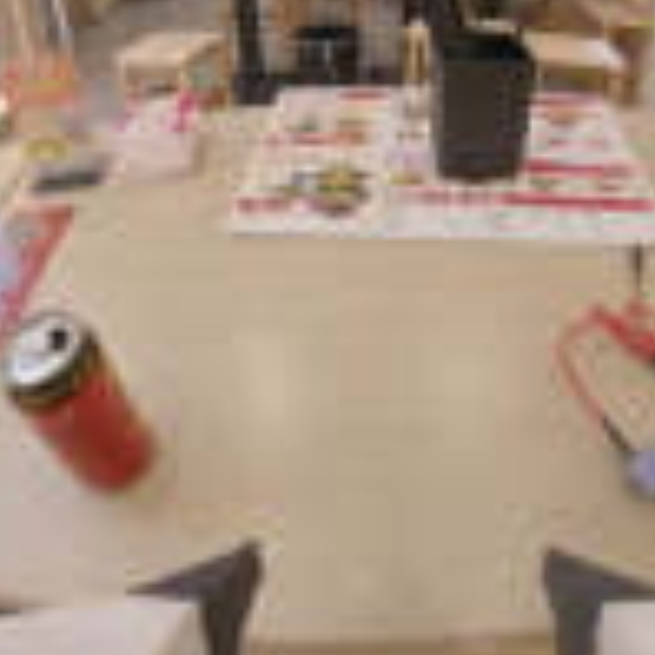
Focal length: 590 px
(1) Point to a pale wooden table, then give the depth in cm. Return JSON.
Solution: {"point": [360, 459], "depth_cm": 35.9}
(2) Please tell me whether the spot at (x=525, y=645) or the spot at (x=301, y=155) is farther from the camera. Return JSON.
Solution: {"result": "spot at (x=301, y=155)"}
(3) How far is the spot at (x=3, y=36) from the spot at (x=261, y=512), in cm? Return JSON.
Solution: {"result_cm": 290.8}
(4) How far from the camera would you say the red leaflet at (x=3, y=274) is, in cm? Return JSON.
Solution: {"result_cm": 51.4}
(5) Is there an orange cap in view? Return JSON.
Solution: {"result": false}
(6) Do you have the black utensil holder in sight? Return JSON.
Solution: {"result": true}
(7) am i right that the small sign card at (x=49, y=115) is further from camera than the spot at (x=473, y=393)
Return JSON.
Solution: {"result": true}
